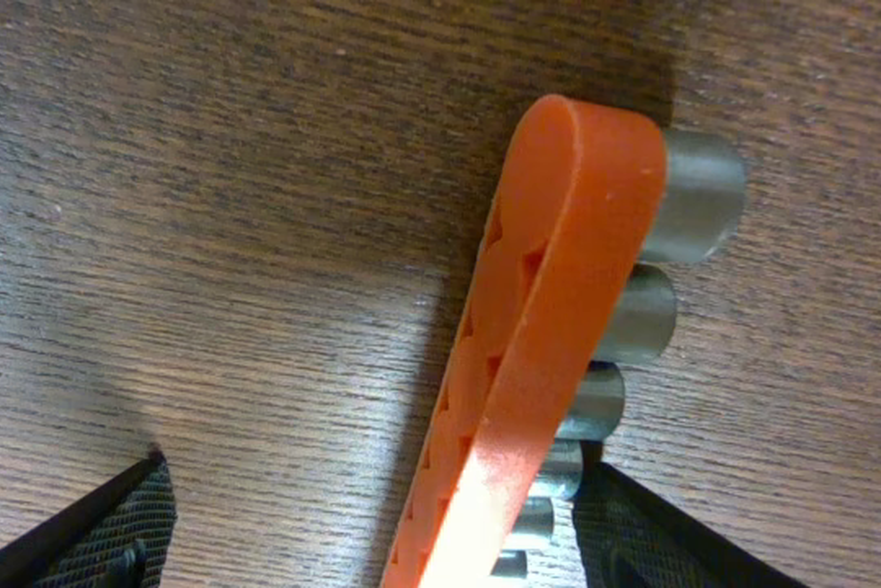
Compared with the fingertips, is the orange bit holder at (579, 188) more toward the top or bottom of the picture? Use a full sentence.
The orange bit holder at (579, 188) is closer to the top edge than the fingertips.
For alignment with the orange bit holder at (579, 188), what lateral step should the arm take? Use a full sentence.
Centering the tool tip on the orange bit holder at (579, 188) calls for a sideways translation of 2.1 centimetres right.
